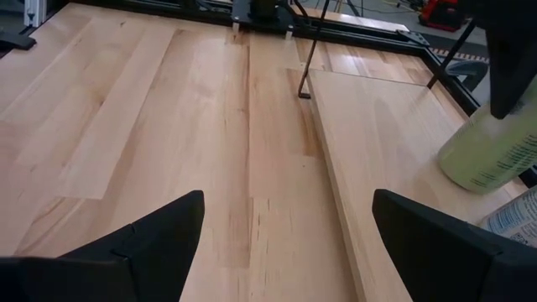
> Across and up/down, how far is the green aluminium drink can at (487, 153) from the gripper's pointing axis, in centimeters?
Shift 19.3 centimeters to the right and 3.2 centimeters down.
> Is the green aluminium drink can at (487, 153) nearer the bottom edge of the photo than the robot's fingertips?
No.
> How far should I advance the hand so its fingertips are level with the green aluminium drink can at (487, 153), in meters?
Approx. 0.137 meters.
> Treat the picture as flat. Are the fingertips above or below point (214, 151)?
The fingertips appear below point (214, 151) in the picture.
